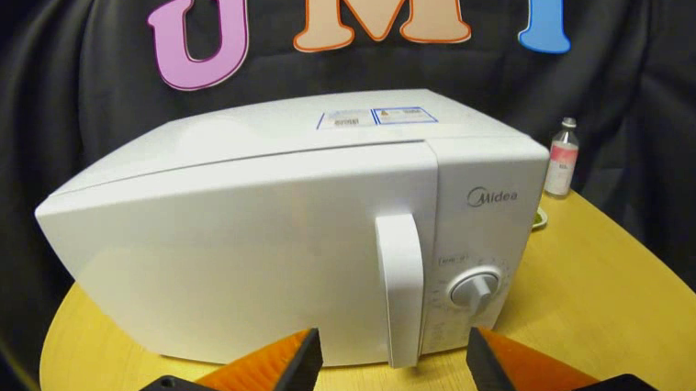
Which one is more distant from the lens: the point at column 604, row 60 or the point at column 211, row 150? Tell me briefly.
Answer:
The point at column 604, row 60, I'd say.
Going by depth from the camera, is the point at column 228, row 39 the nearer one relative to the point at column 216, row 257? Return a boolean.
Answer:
False
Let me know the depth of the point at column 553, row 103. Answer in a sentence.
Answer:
Its depth is about 49 centimetres.
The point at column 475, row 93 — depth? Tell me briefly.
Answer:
Somewhere near 52 centimetres.
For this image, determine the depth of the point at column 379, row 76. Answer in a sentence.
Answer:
Its depth is about 52 centimetres.
